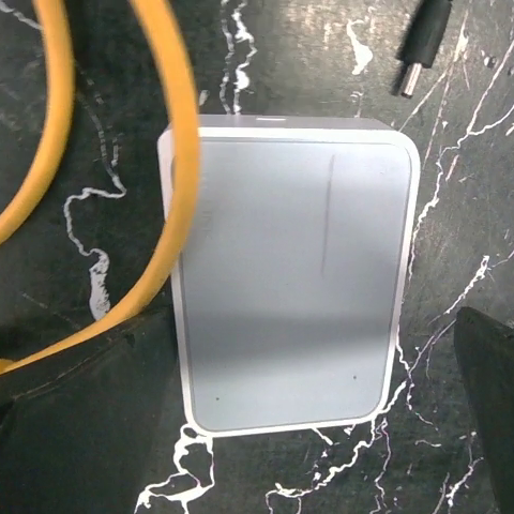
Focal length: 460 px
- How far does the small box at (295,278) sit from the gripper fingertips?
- The Euclidean distance from the gripper fingertips to the small box at (295,278) is 20 millimetres.
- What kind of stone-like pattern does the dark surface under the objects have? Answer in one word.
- Marble
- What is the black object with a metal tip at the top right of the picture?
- A barrel plug connector
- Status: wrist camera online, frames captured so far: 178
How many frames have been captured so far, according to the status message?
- 178 frames
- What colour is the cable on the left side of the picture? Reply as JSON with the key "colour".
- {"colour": "yellow-orange"}
